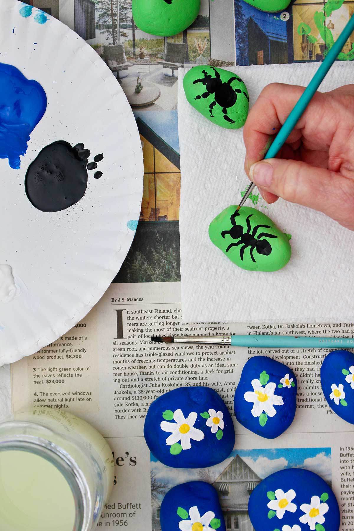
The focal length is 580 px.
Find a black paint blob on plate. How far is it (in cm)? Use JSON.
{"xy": [57, 177], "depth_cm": 35.2}
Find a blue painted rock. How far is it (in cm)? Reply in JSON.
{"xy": [189, 428], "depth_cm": 34.4}
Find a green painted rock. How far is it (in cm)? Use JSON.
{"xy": [250, 239], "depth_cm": 34.0}
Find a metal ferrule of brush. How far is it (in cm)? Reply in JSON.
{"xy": [203, 339], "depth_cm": 36.1}
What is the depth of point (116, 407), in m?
0.363
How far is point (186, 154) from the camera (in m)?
0.359
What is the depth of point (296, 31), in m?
0.369
